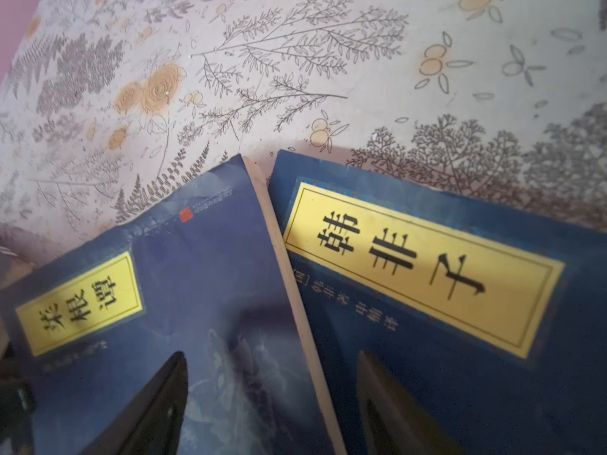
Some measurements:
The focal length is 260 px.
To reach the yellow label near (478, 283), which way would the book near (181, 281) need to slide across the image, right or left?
Right
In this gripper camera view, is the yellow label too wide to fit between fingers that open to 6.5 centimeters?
No
